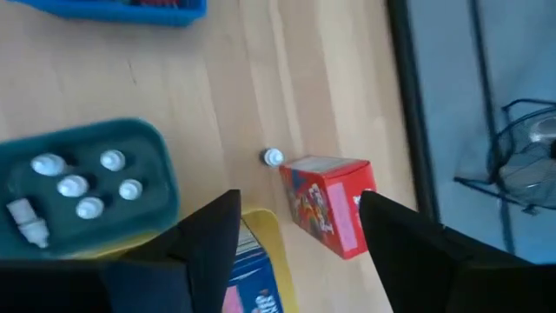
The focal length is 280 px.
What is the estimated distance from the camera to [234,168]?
1.036ft

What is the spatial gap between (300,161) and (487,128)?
1661 mm

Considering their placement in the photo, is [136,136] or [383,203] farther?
[136,136]

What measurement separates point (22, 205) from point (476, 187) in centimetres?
170.6

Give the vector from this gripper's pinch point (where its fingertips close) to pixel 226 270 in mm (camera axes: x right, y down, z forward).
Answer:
(-26, 16, -23)

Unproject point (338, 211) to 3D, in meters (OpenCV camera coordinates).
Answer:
(0.048, 0.043, 0.218)

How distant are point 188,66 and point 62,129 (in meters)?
0.136

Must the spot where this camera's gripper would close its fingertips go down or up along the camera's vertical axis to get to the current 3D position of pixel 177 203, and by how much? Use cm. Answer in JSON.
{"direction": "down", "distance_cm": 2.2}

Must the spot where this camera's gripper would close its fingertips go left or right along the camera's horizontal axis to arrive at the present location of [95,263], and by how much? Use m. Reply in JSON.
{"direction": "left", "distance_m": 0.034}

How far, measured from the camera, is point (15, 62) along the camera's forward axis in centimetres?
25.7

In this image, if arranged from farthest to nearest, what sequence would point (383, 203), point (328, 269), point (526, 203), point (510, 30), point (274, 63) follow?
point (510, 30), point (526, 203), point (328, 269), point (274, 63), point (383, 203)

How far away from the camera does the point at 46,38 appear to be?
0.863ft

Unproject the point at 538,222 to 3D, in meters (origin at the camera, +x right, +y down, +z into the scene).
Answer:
(1.563, 0.398, 1.675)

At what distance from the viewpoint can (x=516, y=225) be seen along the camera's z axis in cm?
162.5

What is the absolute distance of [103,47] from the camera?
10.87 inches

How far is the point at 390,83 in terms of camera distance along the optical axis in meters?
0.366

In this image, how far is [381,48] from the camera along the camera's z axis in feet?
1.183

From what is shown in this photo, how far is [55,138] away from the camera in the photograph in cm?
23.0

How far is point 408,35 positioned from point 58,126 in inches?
16.01

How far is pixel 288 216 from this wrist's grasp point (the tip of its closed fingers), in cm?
23.3

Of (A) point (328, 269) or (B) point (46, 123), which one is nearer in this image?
(B) point (46, 123)

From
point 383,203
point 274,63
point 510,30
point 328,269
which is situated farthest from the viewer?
point 510,30

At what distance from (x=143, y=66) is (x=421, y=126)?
336 mm

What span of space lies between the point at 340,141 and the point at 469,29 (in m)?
1.600

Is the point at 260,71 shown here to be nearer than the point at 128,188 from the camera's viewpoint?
No

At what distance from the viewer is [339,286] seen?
358 mm

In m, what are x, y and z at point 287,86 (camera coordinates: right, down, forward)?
(0.012, -0.080, 0.329)
